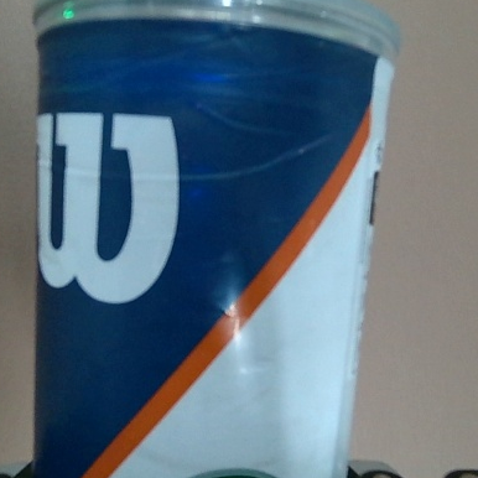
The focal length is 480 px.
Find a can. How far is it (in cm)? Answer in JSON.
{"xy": [212, 105], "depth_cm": 7.6}
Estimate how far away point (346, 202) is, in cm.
8.7
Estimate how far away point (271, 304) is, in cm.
8.4
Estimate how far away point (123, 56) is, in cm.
7.7
